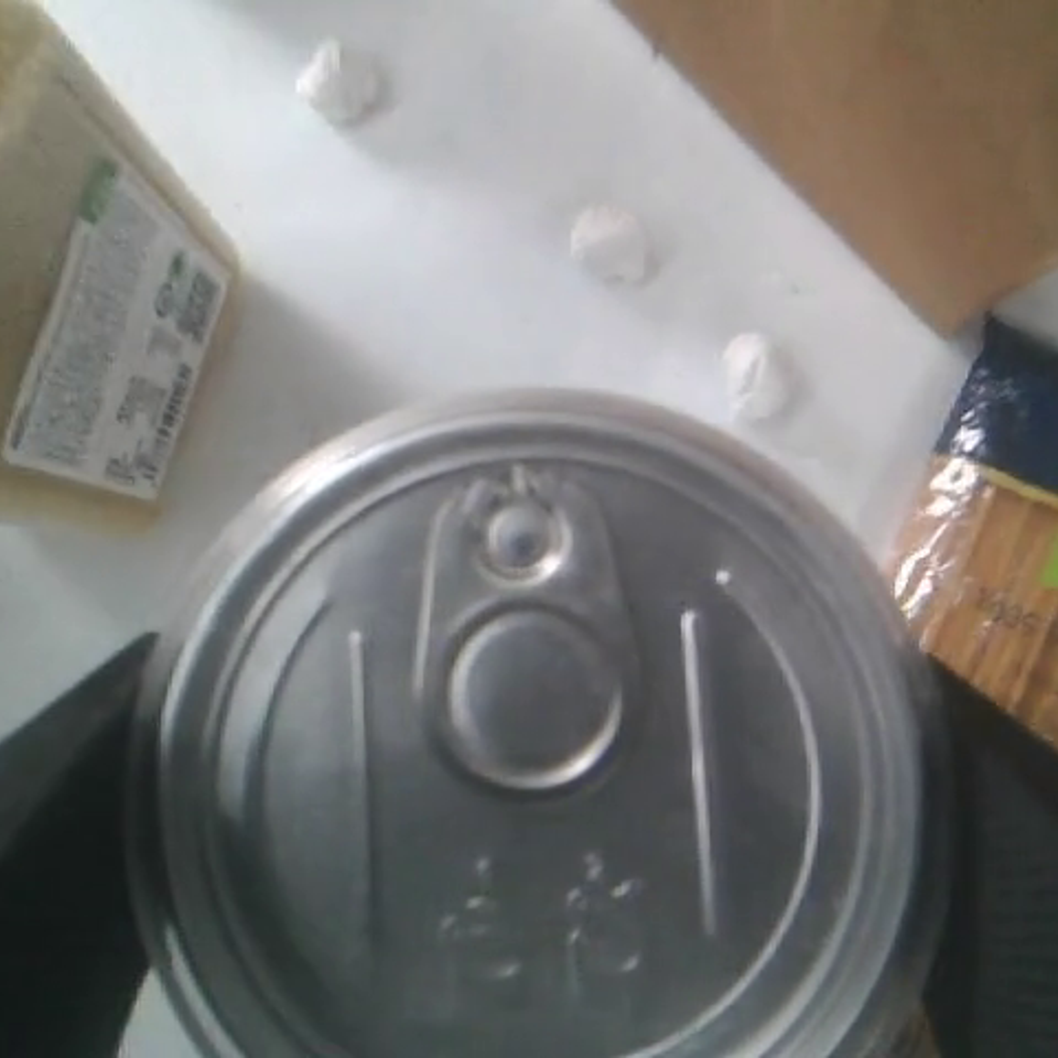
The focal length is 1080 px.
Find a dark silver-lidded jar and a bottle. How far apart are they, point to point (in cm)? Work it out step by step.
Dark silver-lidded jar: at (541, 739), depth ≈ 10.0 cm
Bottle: at (36, 285), depth ≈ 18.6 cm
Offset in the image plane ≈ 10.3 cm
Depth offset = 18.6 - 10.0 = 8.6 cm
Straight-line distance = sqrt(offset in the image plane^2 + depth offset^2) = sqrt(10.3^2 + 8.6^2) = 13.4 cm
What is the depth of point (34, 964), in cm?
7.8
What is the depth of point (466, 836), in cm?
9.9
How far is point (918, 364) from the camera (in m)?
0.296
